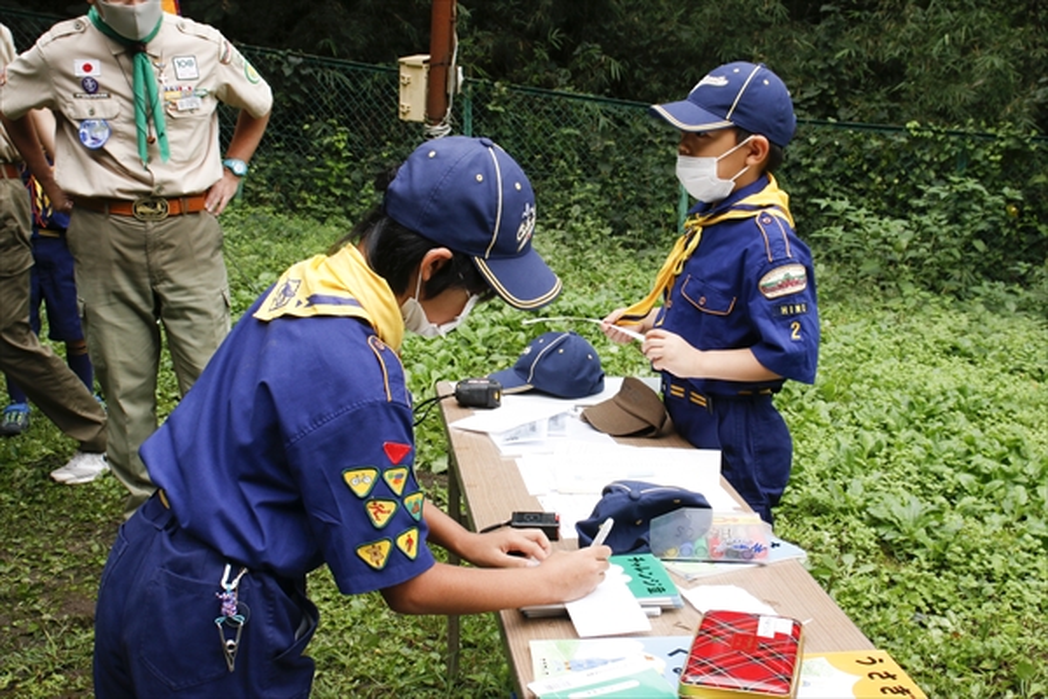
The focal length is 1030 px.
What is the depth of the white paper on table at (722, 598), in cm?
177.2
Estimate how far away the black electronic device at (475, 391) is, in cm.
276.6
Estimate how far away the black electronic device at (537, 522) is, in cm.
197.4
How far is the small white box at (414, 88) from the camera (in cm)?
605.9
